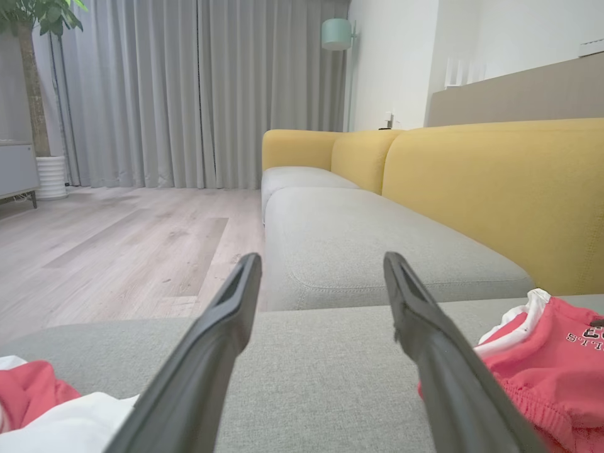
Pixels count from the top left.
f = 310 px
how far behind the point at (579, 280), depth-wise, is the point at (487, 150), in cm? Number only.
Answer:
28
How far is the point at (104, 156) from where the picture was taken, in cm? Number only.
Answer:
345
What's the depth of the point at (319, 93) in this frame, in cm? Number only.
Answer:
360
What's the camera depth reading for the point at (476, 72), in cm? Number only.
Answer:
171
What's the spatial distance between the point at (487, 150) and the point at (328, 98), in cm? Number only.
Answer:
303
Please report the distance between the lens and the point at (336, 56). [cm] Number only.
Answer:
353
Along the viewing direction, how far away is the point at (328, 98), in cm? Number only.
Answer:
363
